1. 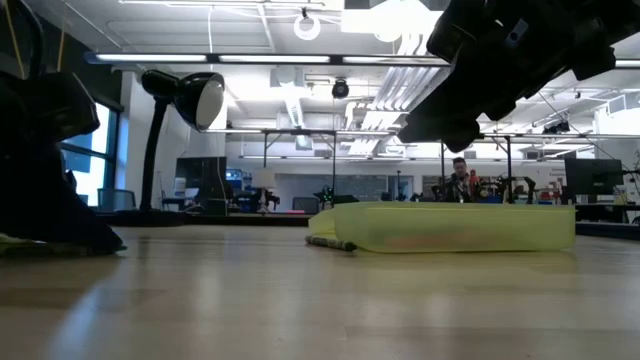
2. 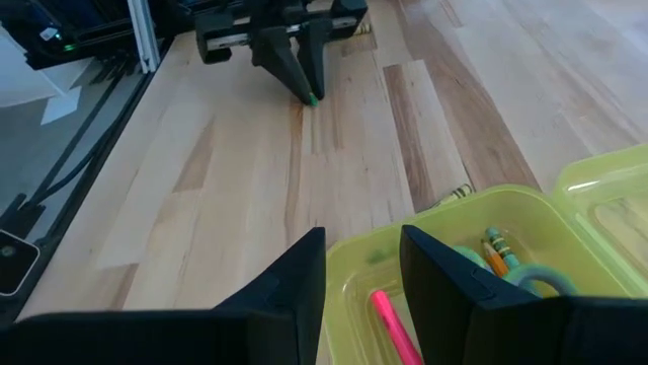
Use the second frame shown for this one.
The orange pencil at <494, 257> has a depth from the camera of 19.4 centimeters.
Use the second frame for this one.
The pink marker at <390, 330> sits 18.2 centimeters from the camera.
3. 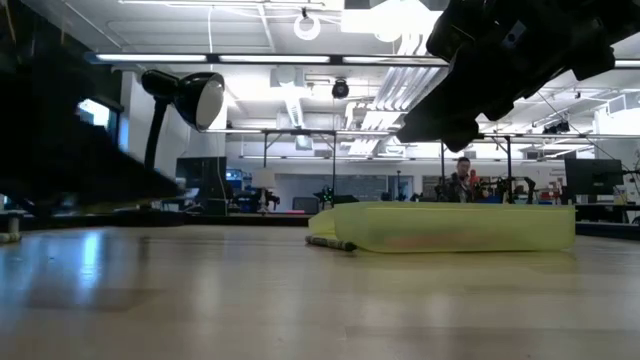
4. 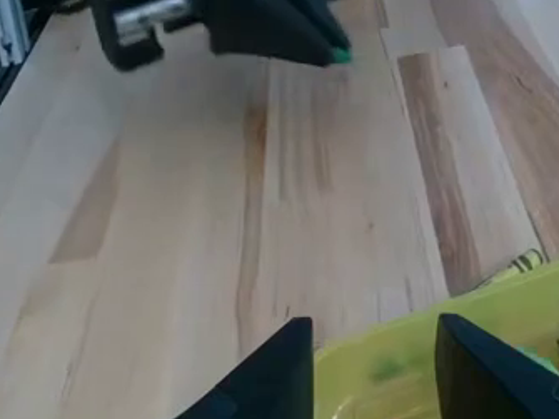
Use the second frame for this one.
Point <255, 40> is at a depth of 33.0 centimeters.
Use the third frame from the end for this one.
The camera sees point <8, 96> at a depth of 240.1 centimeters.
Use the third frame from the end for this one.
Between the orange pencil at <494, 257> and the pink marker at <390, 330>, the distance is 7.5 centimeters.
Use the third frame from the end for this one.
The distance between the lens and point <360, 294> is 20.5 centimeters.
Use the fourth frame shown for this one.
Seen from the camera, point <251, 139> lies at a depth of 33.9 centimeters.
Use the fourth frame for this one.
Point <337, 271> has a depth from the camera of 25.4 centimeters.
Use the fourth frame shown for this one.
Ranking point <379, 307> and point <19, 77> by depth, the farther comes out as point <19, 77>.
